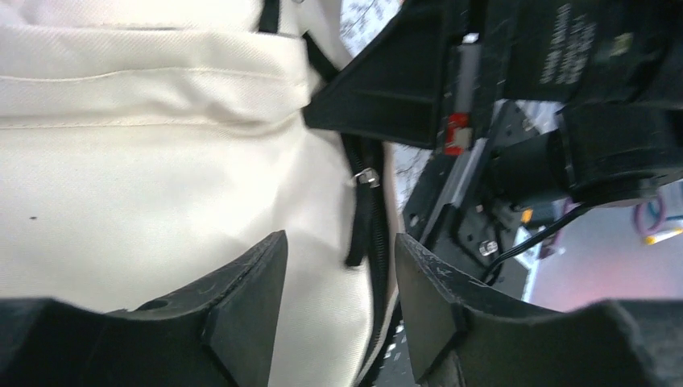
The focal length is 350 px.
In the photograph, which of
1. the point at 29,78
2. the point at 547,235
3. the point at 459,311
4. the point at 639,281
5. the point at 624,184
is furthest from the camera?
the point at 639,281

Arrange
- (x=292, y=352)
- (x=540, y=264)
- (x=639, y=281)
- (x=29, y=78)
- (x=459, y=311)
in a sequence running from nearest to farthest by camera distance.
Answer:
(x=459, y=311)
(x=29, y=78)
(x=292, y=352)
(x=540, y=264)
(x=639, y=281)

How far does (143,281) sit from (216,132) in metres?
0.08

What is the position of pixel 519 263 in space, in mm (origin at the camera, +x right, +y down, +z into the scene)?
(176, 66, 342)

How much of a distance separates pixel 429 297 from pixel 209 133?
0.468 feet

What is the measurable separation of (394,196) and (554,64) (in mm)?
103

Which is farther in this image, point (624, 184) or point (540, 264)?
point (540, 264)

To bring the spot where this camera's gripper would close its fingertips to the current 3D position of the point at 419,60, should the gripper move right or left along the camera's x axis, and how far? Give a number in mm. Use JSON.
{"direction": "right", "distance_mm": 39}

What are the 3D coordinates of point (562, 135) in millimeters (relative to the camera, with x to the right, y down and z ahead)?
(178, -50, 279)

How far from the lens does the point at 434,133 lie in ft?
0.56

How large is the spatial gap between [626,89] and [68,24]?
23.0 cm

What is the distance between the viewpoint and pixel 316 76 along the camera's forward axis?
0.632ft

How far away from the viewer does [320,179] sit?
0.21 metres

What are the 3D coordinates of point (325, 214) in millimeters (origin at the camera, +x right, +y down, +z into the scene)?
(-10, 10, 209)

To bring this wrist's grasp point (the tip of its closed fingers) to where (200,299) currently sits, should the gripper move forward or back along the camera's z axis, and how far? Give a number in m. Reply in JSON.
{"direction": "back", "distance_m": 0.073}

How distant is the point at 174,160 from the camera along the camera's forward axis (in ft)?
0.56

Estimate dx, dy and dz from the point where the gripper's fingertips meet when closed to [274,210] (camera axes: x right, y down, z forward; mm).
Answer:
(-36, -11, 44)

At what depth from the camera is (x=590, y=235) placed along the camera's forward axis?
1.410 ft

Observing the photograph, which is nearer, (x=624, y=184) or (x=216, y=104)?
(x=216, y=104)

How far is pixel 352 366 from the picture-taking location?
0.20 meters

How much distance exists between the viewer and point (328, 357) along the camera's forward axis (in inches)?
7.79

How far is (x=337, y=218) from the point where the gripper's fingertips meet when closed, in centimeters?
6.3

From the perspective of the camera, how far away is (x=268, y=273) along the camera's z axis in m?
0.11

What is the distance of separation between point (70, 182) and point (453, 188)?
0.29 metres

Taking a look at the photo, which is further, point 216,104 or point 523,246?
point 523,246

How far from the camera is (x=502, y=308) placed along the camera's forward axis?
0.07 m

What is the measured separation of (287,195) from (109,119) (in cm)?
9.2
